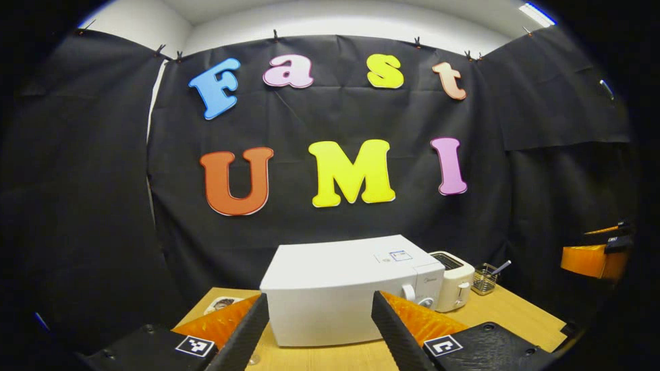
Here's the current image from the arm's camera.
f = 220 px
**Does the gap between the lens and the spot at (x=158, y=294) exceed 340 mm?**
Yep.

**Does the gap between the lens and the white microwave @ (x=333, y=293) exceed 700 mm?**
Nope.

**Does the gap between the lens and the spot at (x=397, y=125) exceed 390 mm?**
Yep.

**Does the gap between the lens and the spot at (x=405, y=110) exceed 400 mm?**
Yep.

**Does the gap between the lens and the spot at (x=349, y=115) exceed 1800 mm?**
Nope.

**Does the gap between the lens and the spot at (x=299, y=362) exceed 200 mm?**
Yep.

